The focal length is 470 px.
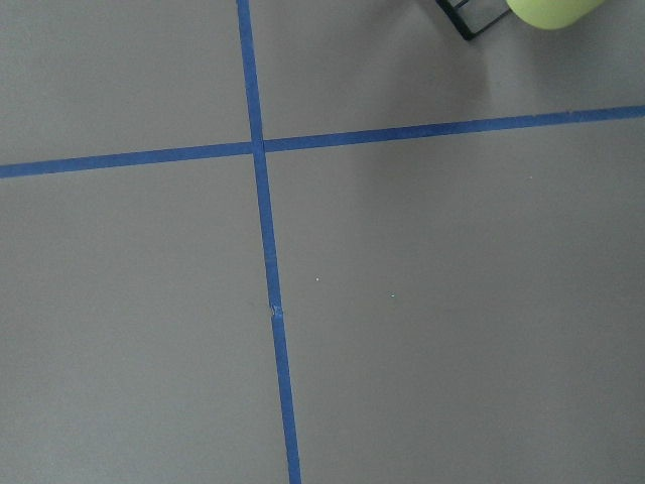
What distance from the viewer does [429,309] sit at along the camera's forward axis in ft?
1.33

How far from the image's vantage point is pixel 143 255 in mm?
385

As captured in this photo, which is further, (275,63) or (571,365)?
(571,365)

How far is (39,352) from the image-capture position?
38.2 centimetres

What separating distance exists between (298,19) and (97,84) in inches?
6.75

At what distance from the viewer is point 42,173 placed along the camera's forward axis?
1.235ft

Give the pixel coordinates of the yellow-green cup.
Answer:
[551, 11]

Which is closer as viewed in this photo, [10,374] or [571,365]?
[10,374]

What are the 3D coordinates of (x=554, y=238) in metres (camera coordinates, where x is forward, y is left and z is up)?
(0.411, -0.203, 0.006)

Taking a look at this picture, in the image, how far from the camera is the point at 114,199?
381 mm

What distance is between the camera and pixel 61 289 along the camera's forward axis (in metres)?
0.38

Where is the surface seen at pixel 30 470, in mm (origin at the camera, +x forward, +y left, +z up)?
(386, 242, -187)

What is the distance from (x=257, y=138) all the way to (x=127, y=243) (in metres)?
0.14

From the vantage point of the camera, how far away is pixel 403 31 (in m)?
0.39

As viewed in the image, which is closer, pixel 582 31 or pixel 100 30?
pixel 100 30

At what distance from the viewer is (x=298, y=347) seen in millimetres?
398

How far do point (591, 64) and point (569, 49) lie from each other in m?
0.02

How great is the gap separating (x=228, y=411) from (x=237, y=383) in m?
0.03
